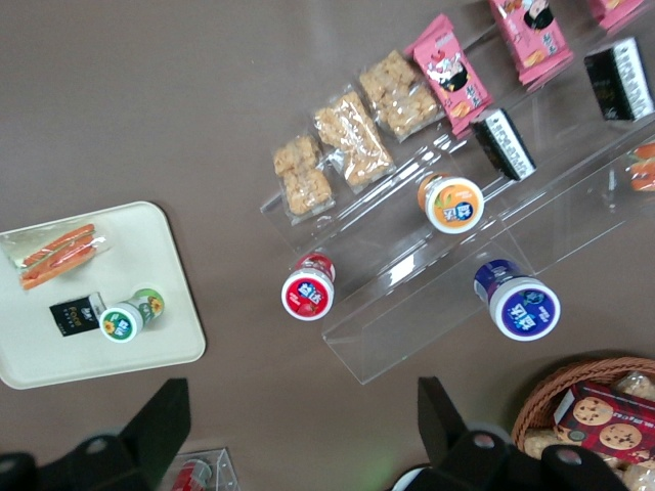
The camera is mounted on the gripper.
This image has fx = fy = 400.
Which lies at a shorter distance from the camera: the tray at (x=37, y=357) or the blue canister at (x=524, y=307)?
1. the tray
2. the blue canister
2
